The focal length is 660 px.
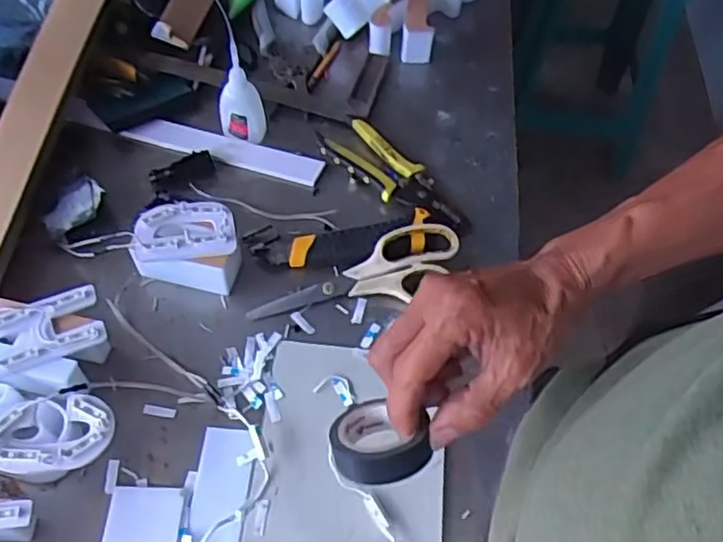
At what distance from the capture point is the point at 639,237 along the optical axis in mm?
387

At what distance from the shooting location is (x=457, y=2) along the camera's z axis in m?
0.797

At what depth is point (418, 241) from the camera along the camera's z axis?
1.926 feet

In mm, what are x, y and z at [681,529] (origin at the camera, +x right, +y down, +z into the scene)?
(119, 96, 247)

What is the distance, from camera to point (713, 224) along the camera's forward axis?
1.287 feet

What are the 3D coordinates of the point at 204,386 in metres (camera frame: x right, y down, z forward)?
(-0.123, 0.090, 0.517)

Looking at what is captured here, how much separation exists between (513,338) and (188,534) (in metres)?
0.269

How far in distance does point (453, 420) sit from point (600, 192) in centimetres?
163.3

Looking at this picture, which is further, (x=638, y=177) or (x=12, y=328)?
(x=638, y=177)

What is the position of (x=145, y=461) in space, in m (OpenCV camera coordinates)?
(-0.159, 0.141, 0.490)

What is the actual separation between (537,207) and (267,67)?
1116 mm

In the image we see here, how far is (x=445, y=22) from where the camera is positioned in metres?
0.798

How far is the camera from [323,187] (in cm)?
64.4

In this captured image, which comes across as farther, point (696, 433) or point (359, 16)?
point (359, 16)

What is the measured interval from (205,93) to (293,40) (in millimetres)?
124

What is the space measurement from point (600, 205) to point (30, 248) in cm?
154.8

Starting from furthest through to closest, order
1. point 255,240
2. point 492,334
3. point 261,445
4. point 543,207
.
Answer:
point 543,207 → point 255,240 → point 261,445 → point 492,334

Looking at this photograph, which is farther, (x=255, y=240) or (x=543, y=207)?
(x=543, y=207)

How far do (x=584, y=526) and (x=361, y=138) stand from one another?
0.471m

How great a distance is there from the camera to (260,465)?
0.483 meters

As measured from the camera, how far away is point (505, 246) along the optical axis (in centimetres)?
63.3

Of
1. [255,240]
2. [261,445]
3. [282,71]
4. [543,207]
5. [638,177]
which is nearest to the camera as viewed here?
[261,445]

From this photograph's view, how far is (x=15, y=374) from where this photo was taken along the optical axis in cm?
47.9
